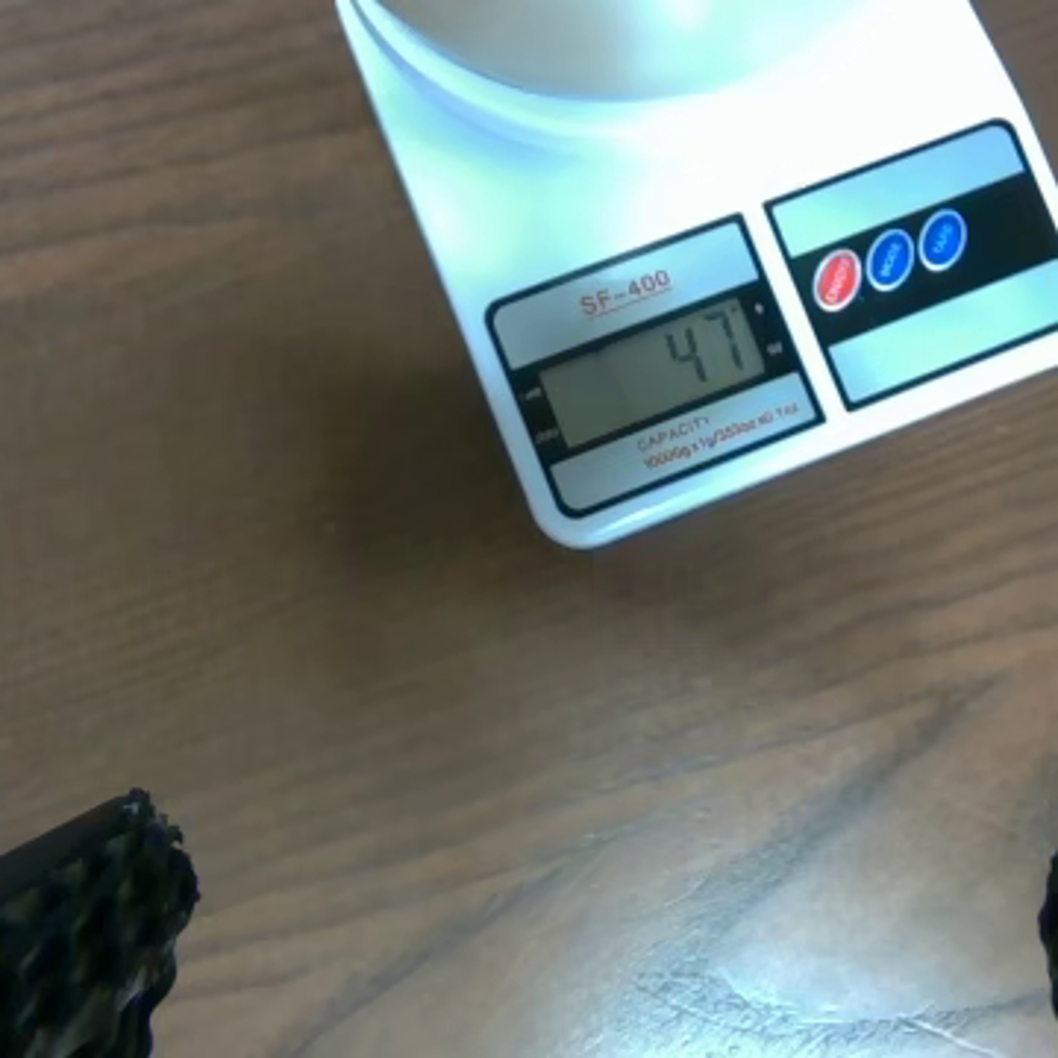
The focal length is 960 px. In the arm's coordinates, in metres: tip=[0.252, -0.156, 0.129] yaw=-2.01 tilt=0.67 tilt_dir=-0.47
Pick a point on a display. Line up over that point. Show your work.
Display: pixel (686, 357)
Going straight down, the gripper lands at: (599, 791)
Error right in the image ≈ 0.019 m
Error up in the image ≈ 0.102 m
Image right, in the arm's axes = (cos(yaw), sin(yaw)) = (cos(-2.01), sin(-2.01)) = (-0.425, -0.905)
Image up, in the arm's axes = (-sin(yaw), cos(yaw)) = (0.905, -0.425)
Move = error right × image right + error up × image up = 0.019 × (-0.425, -0.905) + 0.102 × (0.905, -0.425) = (0.084, -0.061) m
Goal = tip + move = (0.252, -0.156) + (0.084, -0.061) = (0.336, -0.217) m
Length of the move = √(0.084² + (-0.061)²) = 0.104 m
Lined up already (within 0.02 m)? 0.104 ≥ 0.02, so no
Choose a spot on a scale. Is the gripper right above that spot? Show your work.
Scale: pixel (765, 263)
Going straight down, the gripper lands at: (599, 791)
Error right in the image ≈ 0.038 m
Error up in the image ≈ 0.126 m
Image right, in the arm's axes = (cos(yaw), sin(yaw)) = (cos(-2.01), sin(-2.01)) = (-0.425, -0.905)
Image up, in the arm's axes = (-sin(yaw), cos(yaw)) = (0.905, -0.425)
Move = error right × image right + error up × image up = 0.038 × (-0.425, -0.905) + 0.126 × (0.905, -0.425) = (0.098, -0.088) m
Goal = tip + move = (0.252, -0.156) + (0.098, -0.088) = (0.350, -0.244) m
Length of the move = √(0.098² + (-0.088)²) = 0.132 m
Lined up (within 0.02 m)? 0.132 ≥ 0.02, so no
